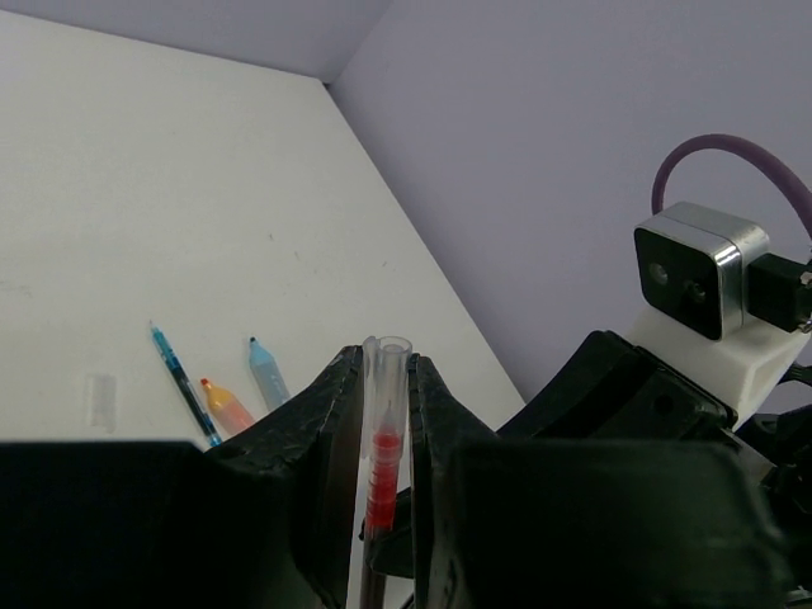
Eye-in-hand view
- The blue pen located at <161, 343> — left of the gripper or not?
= Yep
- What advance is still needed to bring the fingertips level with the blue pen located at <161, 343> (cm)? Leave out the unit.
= 16.3
